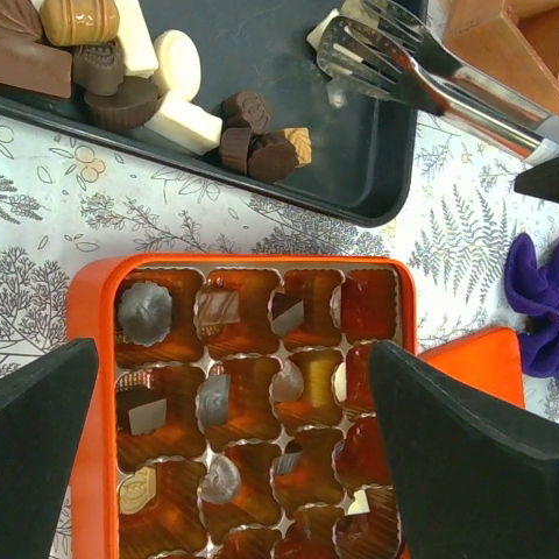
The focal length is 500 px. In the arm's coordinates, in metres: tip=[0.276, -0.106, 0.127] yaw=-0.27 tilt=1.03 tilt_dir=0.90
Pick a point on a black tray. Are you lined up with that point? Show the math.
Black tray: pixel (246, 32)
Where the gripper would land if lowered straight down: (118, 331)
Gap right in the picture: about 0.081 m
Gap up in the picture: about 0.173 m
Picture right, in the arm's axes = (cos(yaw), sin(yaw)) = (cos(-0.27), sin(-0.27)) = (0.964, -0.267)
Picture up, in the arm's axes = (-sin(yaw), cos(yaw)) = (0.267, 0.964)
Move = gap right * picture right + gap up * picture up = 0.081 * (0.964, -0.267) + 0.173 * (0.267, 0.964) = (0.124, 0.145) m
Goal = tip + move = (0.276, -0.106) + (0.124, 0.145) = (0.400, 0.039) m
Distance to move = sqrt(0.124^2 + 0.145^2) = 0.191 m
Lined up (within 0.02 m)? 0.191 >= 0.02, so no
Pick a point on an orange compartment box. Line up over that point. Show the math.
Orange compartment box: pixel (273, 282)
Where the gripper would land if lowered straight down: (118, 331)
Gap right in the picture: about 0.071 m
Gap up in the picture: about 0.023 m
Picture right, in the arm's axes = (cos(yaw), sin(yaw)) = (cos(-0.27), sin(-0.27)) = (0.964, -0.267)
Picture up, in the arm's axes = (-sin(yaw), cos(yaw)) = (0.267, 0.964)
Move = gap right * picture right + gap up * picture up = 0.071 * (0.964, -0.267) + 0.023 * (0.267, 0.964) = (0.075, 0.003) m
Goal = tip + move = (0.276, -0.106) + (0.075, 0.003) = (0.351, -0.103) m
Distance to move = sqrt(0.075^2 + 0.003^2) = 0.075 m
Lined up to begin with (within 0.02 m)? 0.075 >= 0.02, so no
